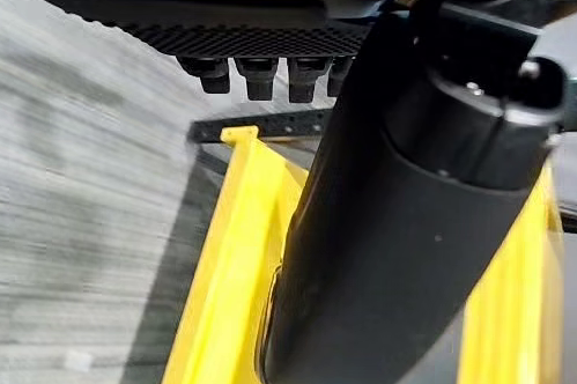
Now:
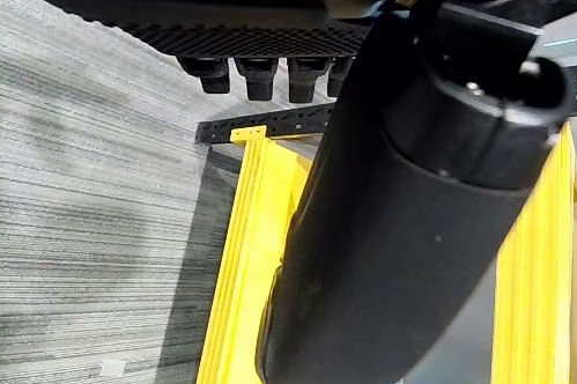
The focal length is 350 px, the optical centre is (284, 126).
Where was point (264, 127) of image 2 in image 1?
[255, 129]
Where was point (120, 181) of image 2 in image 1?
[107, 169]
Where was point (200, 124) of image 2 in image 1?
[193, 123]
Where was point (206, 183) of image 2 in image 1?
[192, 182]
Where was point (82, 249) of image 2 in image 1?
[60, 234]
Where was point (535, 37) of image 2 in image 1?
on the gripper
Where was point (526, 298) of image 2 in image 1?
[499, 309]
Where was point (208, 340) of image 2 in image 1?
[178, 342]
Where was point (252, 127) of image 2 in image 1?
[244, 128]
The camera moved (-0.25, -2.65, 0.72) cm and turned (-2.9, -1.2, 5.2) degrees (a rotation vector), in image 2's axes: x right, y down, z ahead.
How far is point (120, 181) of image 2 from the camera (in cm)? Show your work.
Same point in image 1: (107, 169)
Lens distortion: small
With the camera's turn undone = (107, 169) rotated by (2.9, 1.2, -5.2) degrees = (121, 166)
Shift in y = 166 - 181 = -15 px
Pixels from centre = 166 - 126 = 40 px
Depth = (focal length · move down - pixels from centre · move ahead) / shift = (350 · (-2.65) - 40 · 0.72) / (-15) = (-927.5 - 28.8) / (-15) = -956.3 / (-15) = 63.8 cm
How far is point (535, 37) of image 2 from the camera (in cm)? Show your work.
Same point in image 1: it moves with the camera, so can't triangulate
Depth by eye ≈ 6.0 cm
